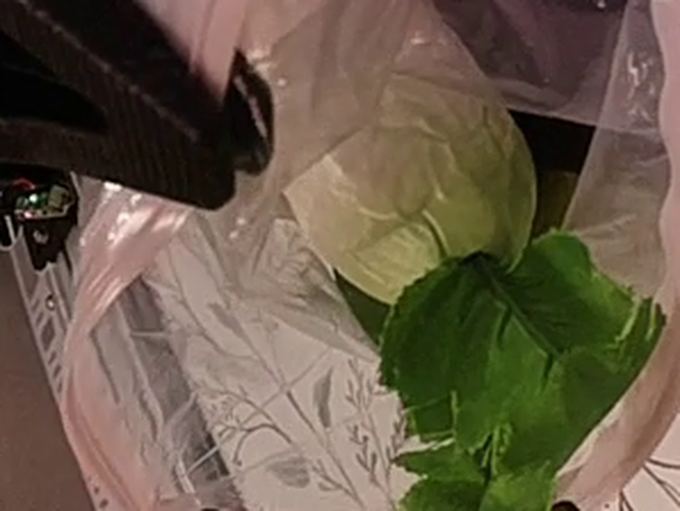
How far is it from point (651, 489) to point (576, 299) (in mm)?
136

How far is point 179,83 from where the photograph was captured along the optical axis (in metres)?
0.077

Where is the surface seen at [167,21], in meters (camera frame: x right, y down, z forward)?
(-0.018, -0.024, 0.076)

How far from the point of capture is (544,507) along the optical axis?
0.122 meters

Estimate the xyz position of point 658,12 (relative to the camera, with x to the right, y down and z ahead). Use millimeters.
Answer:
(35, -26, 77)

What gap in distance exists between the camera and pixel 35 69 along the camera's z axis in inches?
4.05

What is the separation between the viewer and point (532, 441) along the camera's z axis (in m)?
0.118

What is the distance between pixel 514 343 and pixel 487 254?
21 mm

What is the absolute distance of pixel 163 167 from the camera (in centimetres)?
8.4

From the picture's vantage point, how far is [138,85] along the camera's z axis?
0.076 metres

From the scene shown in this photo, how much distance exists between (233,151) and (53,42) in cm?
2.3

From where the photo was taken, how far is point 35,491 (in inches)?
22.89

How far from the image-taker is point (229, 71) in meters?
0.076

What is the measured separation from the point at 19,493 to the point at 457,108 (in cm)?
60.1

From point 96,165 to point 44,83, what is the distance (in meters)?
0.017

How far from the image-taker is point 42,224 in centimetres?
50.6

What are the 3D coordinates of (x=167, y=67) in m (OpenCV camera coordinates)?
(-0.018, -0.019, 0.076)
